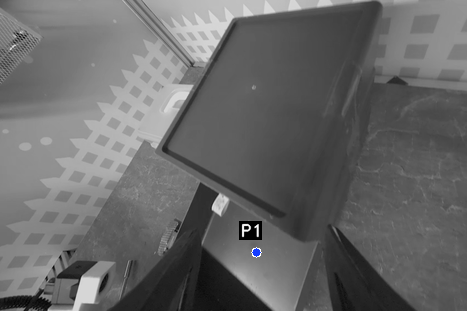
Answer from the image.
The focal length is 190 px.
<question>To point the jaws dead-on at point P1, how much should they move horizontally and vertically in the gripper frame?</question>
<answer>Move 0.6 cm left and 17.0 cm down to align with point P1.</answer>
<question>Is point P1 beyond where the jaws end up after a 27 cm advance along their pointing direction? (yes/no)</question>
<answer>No</answer>
